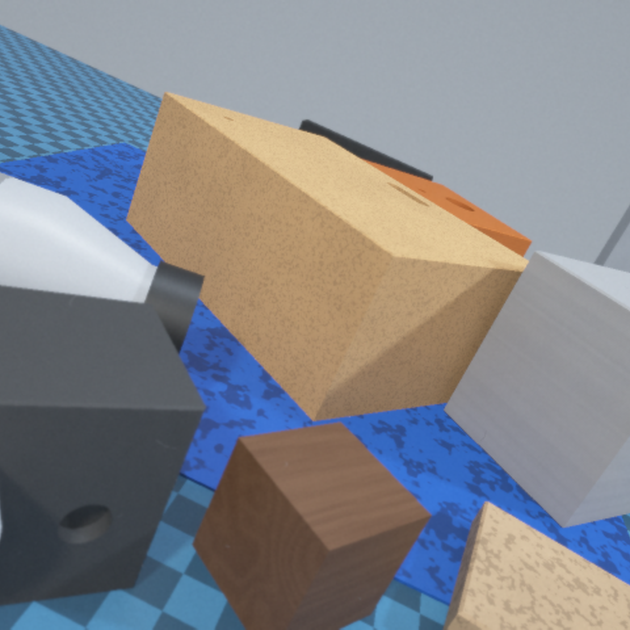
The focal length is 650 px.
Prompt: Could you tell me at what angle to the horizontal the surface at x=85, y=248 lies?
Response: Roughly 35°.

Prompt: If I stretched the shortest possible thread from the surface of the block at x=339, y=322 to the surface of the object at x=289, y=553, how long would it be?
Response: Roughly 0.048 m.

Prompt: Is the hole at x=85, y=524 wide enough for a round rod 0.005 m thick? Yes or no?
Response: Yes.

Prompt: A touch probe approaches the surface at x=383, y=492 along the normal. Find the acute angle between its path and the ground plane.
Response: Roughly 90°.

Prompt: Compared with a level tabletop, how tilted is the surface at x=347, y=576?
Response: Roughly 90°.

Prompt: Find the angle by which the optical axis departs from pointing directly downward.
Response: Roughly 68°.

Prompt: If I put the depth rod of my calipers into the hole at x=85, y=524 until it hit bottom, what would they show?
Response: Roughly 0.003 m.

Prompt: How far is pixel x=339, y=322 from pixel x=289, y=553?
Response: Roughly 0.093 m.

